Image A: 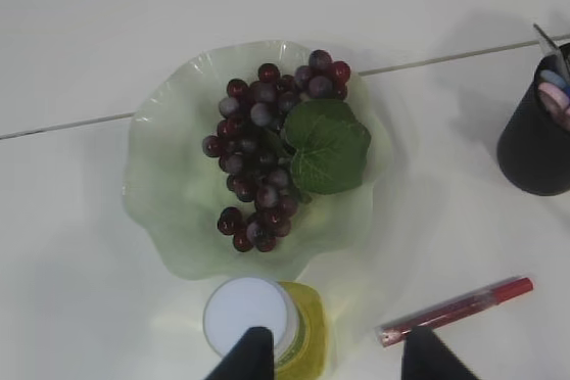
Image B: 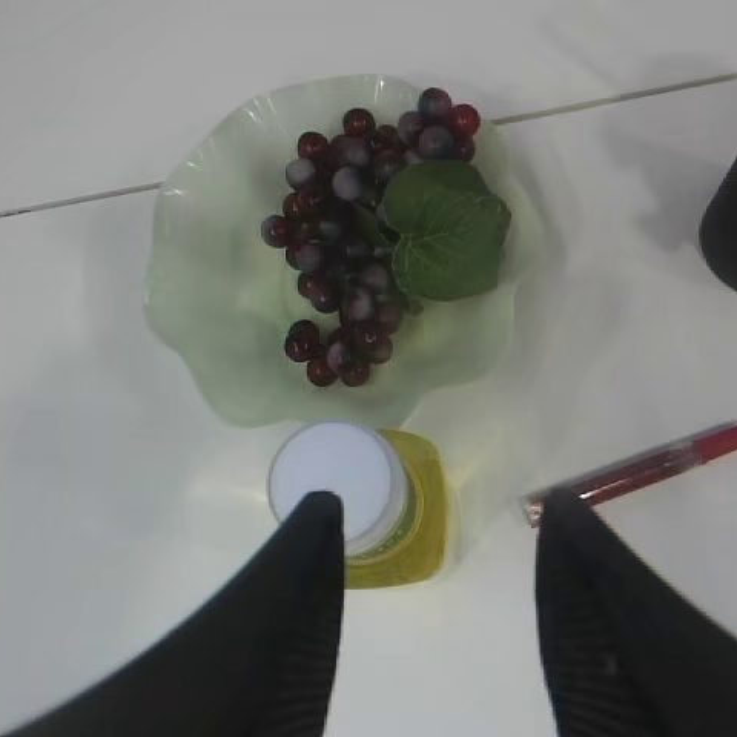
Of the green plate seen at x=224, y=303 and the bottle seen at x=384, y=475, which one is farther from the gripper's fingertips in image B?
the green plate
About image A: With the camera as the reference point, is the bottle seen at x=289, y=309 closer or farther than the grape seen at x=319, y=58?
closer
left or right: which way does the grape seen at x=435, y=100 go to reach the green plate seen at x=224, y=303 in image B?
left
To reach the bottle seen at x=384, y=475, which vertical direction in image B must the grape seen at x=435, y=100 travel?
down
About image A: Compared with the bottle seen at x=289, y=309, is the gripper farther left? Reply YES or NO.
NO
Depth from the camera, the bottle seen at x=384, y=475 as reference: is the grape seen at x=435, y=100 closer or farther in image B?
farther
